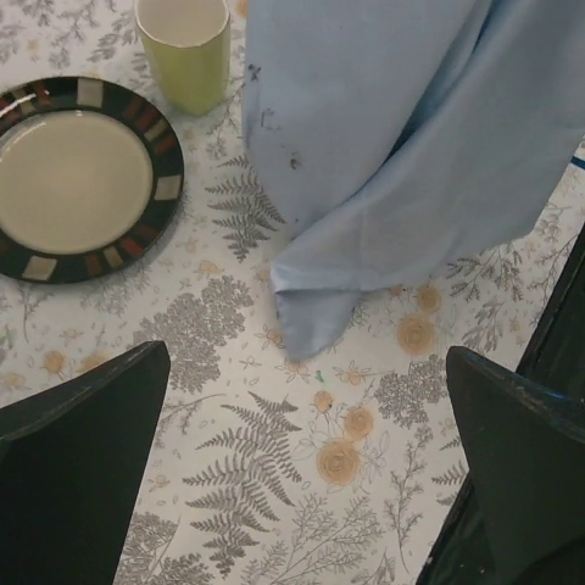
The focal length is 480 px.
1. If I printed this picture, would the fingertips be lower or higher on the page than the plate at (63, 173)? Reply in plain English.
The fingertips are lower in the picture.
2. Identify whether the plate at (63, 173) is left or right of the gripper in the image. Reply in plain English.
To reach the plate, the hand has to go left.
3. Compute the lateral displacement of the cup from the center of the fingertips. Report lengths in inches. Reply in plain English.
I need to move sideways to line up with the cup, and the move is 4.6 inches to the left.
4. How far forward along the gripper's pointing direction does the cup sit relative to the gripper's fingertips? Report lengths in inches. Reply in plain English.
The approach depth from the fingertips to the cup is about 15.3 inches.
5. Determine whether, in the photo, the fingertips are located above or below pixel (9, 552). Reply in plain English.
The fingertips appear above pixel (9, 552) in the photo.
